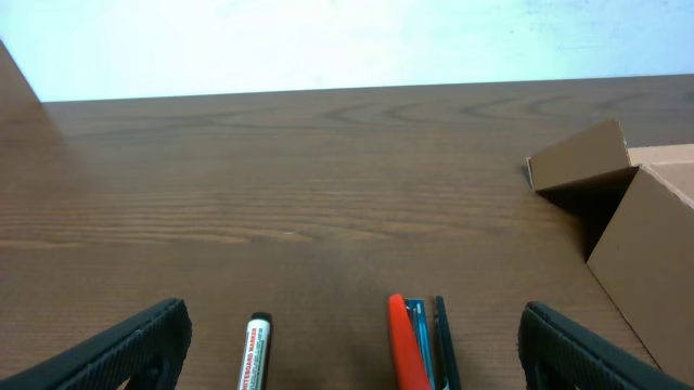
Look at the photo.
Relative to where the gripper currently aims, the whiteboard marker lies 6 centimetres to the left and 12 centimetres down.
Measured from the camera, the whiteboard marker is 24 centimetres away.
